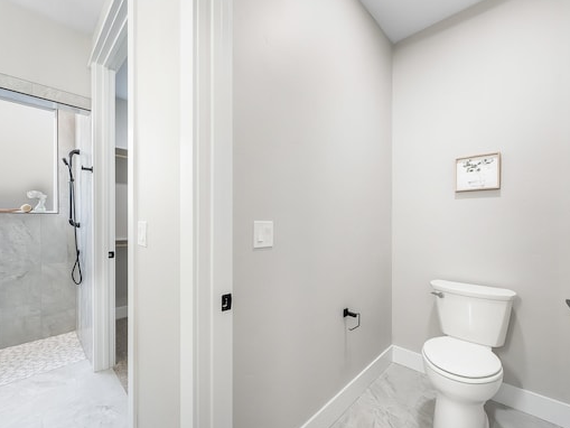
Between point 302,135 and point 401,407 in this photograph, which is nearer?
point 302,135

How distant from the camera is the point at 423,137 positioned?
6.84 feet

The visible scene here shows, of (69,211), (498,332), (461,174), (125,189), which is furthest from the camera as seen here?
(125,189)

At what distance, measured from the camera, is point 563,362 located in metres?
1.59

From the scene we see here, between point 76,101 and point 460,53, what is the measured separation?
2854mm

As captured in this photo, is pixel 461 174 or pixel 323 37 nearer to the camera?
pixel 323 37

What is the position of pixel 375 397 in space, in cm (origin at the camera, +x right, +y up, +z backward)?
(58, -121, -171)

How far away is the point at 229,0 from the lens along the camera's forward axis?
2.93ft

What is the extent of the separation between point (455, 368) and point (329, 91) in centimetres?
157

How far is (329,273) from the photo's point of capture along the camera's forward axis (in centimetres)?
147

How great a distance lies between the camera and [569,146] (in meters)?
1.61

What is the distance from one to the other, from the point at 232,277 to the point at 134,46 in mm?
1237

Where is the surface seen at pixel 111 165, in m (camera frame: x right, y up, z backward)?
(-1.36, 0.37, -1.90)

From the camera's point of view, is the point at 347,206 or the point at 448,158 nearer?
the point at 347,206

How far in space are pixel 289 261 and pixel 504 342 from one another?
61.4 inches

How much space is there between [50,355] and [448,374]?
294 cm

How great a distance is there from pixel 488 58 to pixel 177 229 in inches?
87.6

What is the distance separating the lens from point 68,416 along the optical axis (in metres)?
1.38

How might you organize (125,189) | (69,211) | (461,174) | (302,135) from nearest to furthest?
1. (302,135)
2. (461,174)
3. (69,211)
4. (125,189)

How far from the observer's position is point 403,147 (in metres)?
2.17

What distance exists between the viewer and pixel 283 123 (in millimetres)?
1184

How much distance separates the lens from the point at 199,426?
778mm

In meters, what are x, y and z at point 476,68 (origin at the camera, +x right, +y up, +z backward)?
(1.26, 0.96, -1.90)
